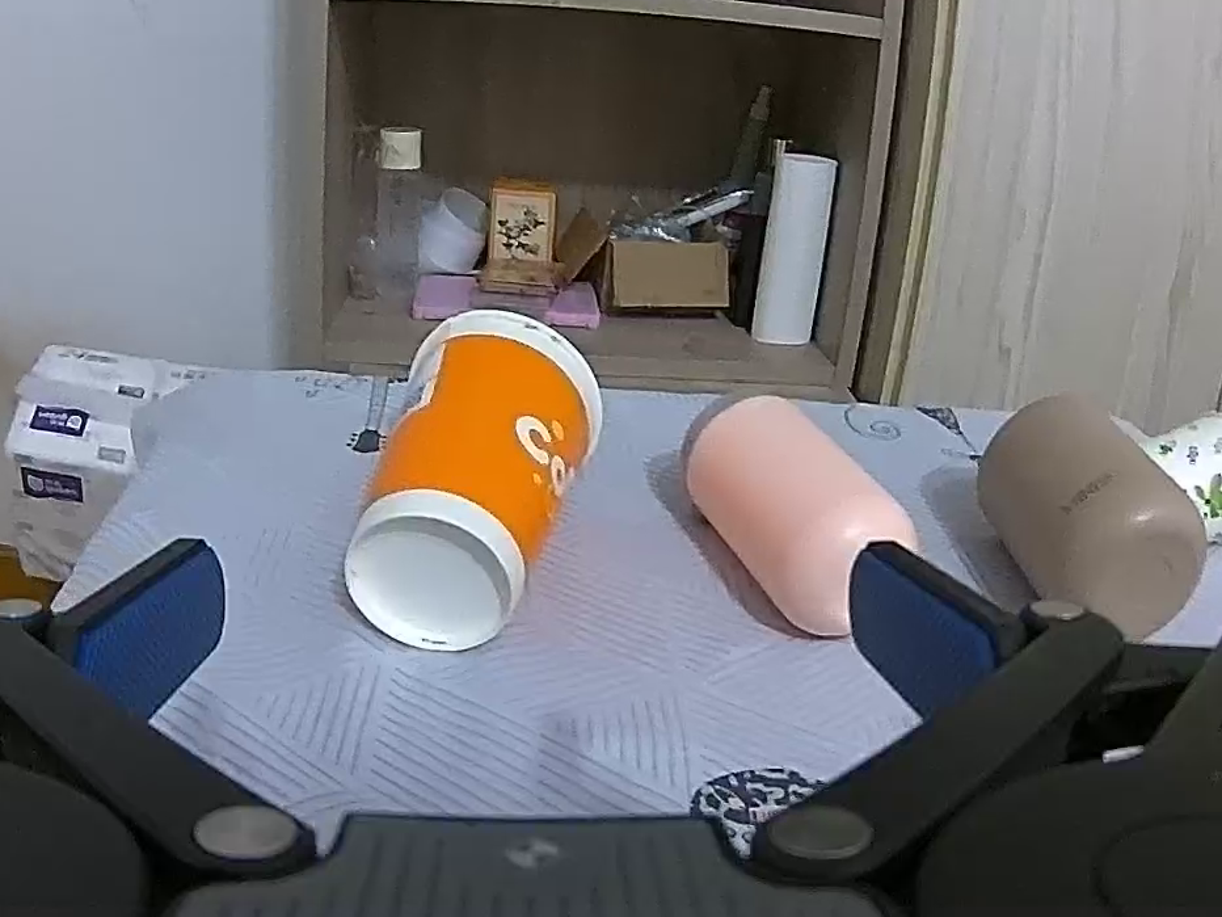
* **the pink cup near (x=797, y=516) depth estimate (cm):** 34.0
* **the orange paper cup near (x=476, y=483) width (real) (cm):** 6.8
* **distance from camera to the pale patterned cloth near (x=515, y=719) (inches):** 11.6
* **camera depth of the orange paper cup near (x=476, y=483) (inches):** 12.7
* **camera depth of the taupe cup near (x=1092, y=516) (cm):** 32.0
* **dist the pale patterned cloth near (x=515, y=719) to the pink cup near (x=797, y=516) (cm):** 12.5
